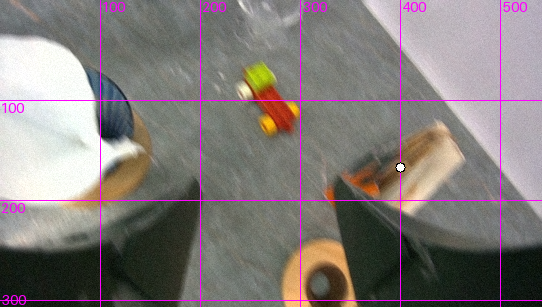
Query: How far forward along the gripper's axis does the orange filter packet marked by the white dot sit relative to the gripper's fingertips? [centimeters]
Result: 12.0cm.
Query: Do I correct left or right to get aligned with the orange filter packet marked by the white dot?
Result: Right.
